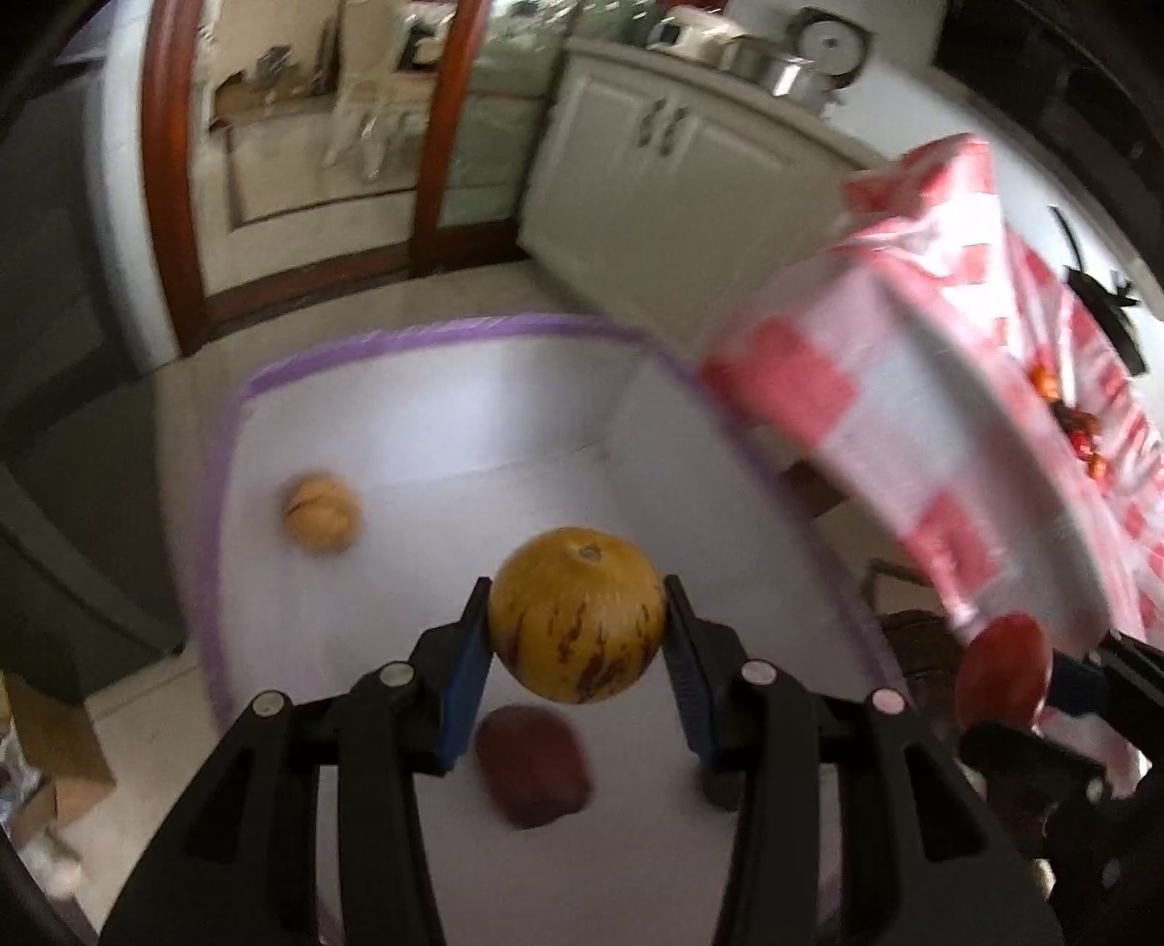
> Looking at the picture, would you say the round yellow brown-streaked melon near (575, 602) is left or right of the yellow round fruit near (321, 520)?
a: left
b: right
b: right
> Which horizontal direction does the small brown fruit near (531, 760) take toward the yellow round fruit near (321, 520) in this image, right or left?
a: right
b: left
b: left
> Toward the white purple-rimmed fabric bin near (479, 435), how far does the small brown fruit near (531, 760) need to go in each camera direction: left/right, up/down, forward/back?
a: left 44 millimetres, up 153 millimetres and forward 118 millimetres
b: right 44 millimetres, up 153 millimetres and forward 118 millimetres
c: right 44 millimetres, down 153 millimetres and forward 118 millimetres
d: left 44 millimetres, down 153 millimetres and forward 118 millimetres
a: left 44 millimetres, up 153 millimetres and forward 118 millimetres
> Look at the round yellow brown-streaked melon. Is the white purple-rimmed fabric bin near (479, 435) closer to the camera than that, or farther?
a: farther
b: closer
a: farther
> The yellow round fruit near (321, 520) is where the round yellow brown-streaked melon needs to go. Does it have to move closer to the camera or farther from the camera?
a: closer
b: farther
b: farther
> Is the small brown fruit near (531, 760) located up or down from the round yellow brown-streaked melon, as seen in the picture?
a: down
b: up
a: down
